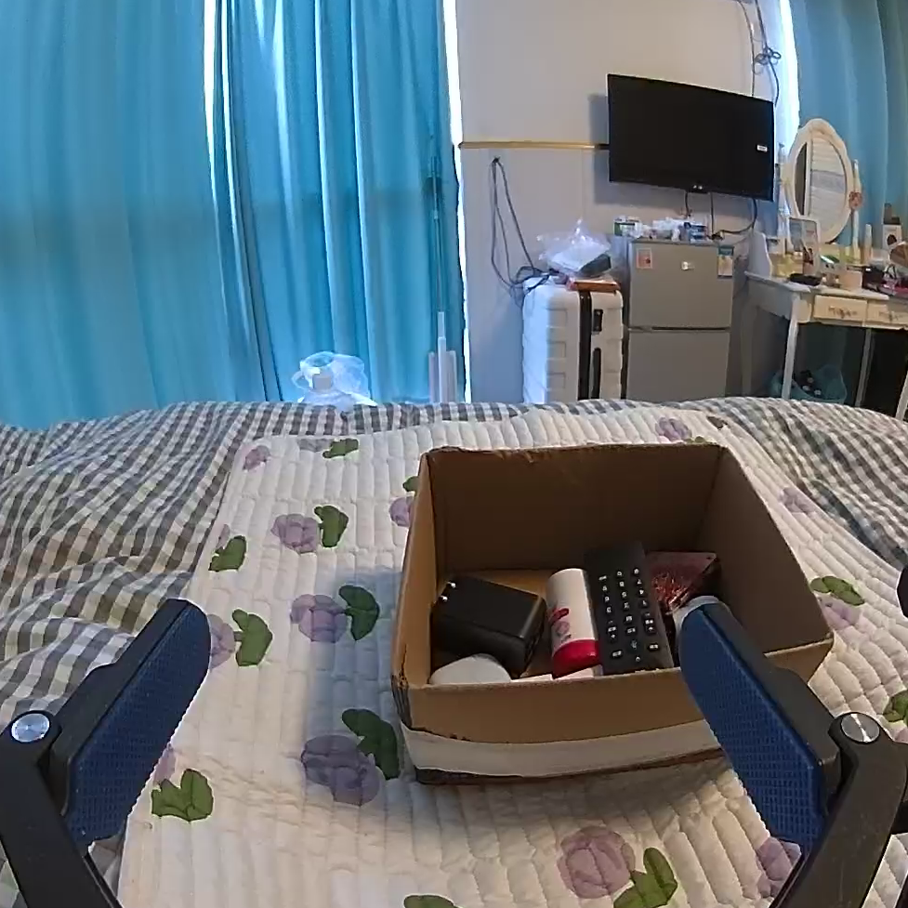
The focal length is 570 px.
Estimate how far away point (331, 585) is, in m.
0.401
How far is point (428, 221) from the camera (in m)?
2.144
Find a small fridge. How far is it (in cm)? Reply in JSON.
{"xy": [679, 319], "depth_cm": 180.5}
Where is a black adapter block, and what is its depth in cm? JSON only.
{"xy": [489, 616], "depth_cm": 34.5}
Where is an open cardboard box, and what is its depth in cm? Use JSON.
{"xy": [559, 709], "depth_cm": 23.1}
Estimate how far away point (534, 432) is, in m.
0.588
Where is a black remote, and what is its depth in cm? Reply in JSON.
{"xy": [628, 611], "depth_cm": 33.3}
